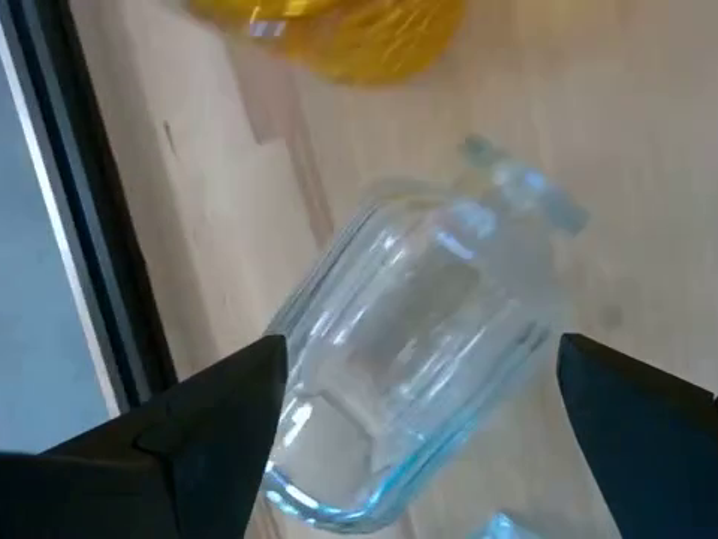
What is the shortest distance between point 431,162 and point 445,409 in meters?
0.083

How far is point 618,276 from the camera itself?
146mm

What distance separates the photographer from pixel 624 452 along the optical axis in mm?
79

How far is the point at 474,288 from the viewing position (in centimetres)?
15.9

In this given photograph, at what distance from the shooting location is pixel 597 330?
15.0cm

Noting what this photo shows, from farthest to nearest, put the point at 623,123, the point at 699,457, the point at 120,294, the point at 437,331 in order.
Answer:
the point at 120,294 → the point at 437,331 → the point at 623,123 → the point at 699,457

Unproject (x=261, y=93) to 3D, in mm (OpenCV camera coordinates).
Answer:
(-41, -74, 207)

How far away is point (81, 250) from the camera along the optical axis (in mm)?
227

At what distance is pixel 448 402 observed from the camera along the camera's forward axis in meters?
0.162

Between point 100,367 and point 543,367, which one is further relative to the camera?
point 100,367

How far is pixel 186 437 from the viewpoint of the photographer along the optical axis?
63mm

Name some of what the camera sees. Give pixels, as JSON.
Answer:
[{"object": "small clear vase", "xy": [418, 343]}]

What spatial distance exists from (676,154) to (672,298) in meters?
0.043

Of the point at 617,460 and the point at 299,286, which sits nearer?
the point at 617,460

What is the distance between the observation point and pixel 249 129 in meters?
0.211

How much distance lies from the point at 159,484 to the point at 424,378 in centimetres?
11.7

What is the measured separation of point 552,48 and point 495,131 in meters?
0.028

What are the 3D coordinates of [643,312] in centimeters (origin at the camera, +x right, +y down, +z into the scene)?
(8.9, 1.3, 14.5)
